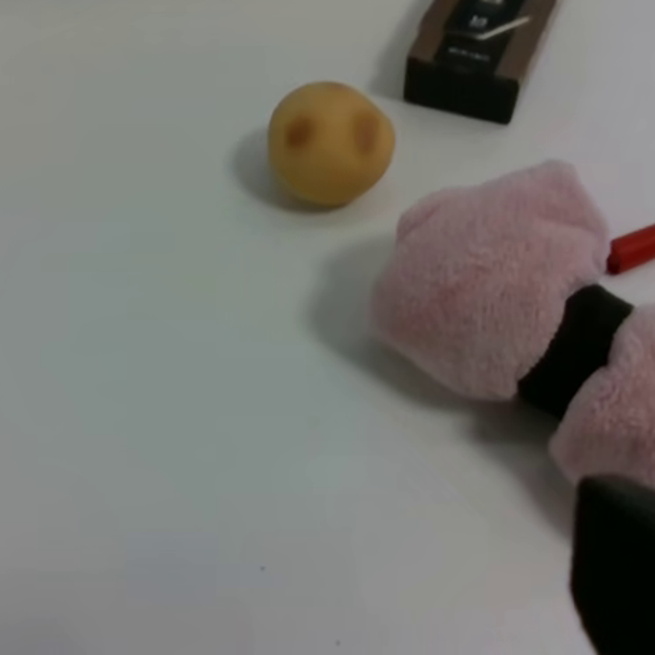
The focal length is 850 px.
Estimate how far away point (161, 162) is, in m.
0.525
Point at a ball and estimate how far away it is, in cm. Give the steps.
Position in the image: (333, 143)
Edges: (282, 100), (370, 188)
Span in the image = √((370 − 282)² + (188 − 100)²) = 124 px
Physical span ≈ 6.9 cm
Depth = focal length × physical span / span in the image = 850 × 6.9 / 124 = 47.3 cm
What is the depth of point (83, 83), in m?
0.584
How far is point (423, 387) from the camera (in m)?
0.402
